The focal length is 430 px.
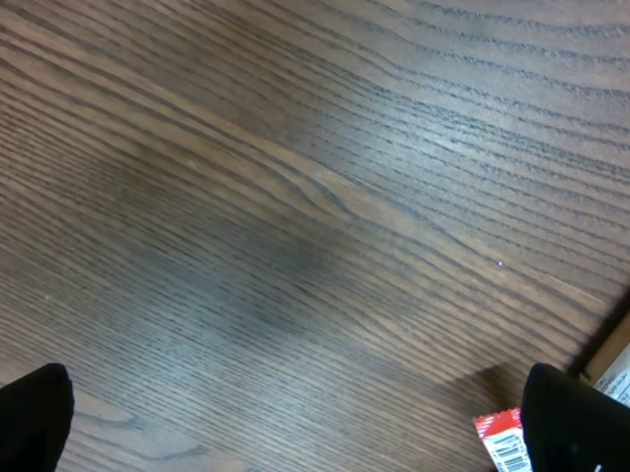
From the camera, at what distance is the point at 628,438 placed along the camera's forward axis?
0.068 m

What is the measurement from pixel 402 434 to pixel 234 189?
15.4 cm

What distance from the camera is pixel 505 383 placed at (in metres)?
0.218

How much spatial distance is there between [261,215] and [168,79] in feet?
0.233

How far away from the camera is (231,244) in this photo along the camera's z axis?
0.197 metres

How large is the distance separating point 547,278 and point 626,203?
4.6 centimetres

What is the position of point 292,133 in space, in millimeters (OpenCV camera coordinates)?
(-10, -45, 186)

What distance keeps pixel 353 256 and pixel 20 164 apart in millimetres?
159

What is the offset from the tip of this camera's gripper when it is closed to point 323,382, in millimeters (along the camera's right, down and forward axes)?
(10, 40, 122)

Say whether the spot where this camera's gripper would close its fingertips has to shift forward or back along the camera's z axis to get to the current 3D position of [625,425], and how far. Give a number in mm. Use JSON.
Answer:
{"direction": "back", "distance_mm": 26}

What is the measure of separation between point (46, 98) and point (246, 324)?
0.447 ft

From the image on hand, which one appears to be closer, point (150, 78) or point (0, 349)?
point (150, 78)

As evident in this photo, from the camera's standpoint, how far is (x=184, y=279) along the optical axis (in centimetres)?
20.1

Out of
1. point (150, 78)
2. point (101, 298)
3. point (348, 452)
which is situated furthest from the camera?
point (348, 452)

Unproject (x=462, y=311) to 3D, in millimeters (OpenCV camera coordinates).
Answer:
(70, 36, 208)

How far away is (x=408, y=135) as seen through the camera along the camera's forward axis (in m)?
0.188

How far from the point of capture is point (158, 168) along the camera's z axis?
188 mm

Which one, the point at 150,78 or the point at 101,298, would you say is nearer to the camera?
the point at 150,78

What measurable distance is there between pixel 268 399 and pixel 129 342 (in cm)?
7.6

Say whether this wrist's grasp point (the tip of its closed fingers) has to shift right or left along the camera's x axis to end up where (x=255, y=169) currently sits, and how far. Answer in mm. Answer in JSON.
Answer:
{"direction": "left", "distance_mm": 20}

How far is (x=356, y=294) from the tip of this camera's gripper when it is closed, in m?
0.113

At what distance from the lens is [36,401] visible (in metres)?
0.079

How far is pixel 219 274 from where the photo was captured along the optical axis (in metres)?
0.201

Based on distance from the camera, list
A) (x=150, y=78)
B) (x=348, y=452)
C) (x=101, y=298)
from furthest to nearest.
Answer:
(x=348, y=452), (x=101, y=298), (x=150, y=78)

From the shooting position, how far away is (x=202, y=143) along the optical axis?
7.32 inches

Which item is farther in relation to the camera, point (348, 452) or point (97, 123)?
point (348, 452)

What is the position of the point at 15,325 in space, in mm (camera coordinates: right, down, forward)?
(-152, 46, 205)
